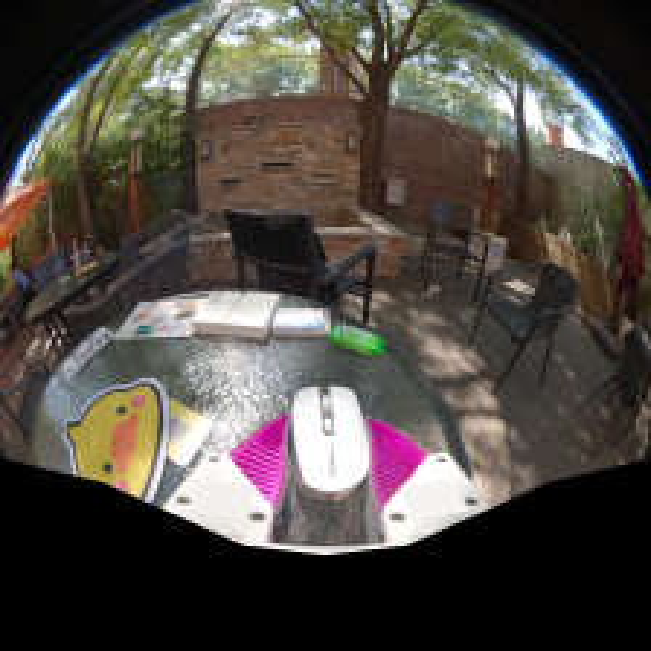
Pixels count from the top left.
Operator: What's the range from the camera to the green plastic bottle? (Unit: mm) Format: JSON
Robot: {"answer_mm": 431}
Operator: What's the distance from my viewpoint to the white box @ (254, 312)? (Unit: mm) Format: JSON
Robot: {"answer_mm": 465}
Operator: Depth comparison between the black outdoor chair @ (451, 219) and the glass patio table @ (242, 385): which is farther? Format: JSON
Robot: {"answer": "black outdoor chair"}
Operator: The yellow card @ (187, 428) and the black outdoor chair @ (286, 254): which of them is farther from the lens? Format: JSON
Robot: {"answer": "black outdoor chair"}
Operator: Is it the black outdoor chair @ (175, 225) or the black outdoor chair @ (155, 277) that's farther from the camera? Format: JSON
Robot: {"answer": "black outdoor chair @ (175, 225)"}
